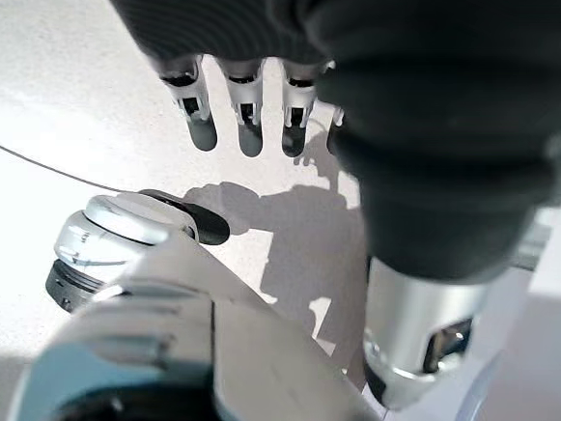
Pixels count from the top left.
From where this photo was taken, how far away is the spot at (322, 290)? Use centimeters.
75 cm
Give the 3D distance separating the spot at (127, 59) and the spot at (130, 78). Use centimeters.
3 cm
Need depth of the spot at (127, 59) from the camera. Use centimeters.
57 cm
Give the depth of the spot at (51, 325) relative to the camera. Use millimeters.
538 mm
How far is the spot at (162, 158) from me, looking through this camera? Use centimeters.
60 cm
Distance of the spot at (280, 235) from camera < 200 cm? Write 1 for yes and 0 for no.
1
